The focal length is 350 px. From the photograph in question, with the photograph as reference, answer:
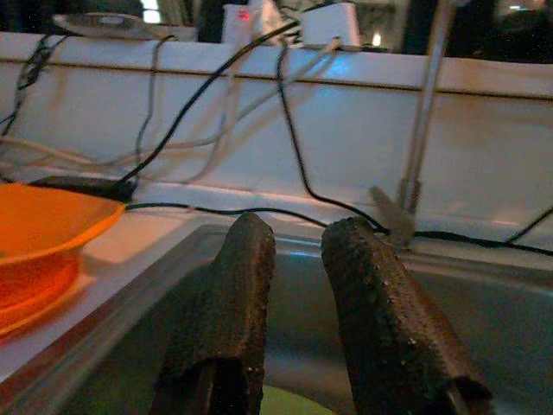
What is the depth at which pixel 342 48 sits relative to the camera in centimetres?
41.2

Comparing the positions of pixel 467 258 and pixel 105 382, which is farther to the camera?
pixel 467 258

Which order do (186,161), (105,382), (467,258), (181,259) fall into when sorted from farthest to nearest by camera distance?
(186,161) → (467,258) → (181,259) → (105,382)

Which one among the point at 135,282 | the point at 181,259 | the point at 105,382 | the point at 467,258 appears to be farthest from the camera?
the point at 467,258

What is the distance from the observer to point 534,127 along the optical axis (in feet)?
1.404

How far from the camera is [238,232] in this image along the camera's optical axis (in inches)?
3.58

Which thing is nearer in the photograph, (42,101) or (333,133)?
(333,133)

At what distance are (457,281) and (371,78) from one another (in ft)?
0.868

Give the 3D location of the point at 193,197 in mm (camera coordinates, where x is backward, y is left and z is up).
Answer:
(-522, 127, 8)

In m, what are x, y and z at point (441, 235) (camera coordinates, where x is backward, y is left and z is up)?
(-0.473, -0.227, -0.045)

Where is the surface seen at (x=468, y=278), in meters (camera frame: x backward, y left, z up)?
(-0.395, -0.220, -0.087)

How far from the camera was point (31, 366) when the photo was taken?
21.2cm

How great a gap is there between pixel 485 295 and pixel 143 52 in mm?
530

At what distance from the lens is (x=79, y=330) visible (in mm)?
248

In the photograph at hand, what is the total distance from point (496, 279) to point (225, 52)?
42.9 cm

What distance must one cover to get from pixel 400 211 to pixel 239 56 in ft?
0.896

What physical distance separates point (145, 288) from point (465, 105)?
425mm

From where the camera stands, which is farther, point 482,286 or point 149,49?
point 149,49

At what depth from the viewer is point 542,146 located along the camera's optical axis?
43.2 centimetres

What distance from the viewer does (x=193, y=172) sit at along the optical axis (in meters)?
0.521

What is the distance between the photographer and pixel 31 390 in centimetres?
19.6

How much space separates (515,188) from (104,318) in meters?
0.499

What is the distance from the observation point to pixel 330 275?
92 millimetres
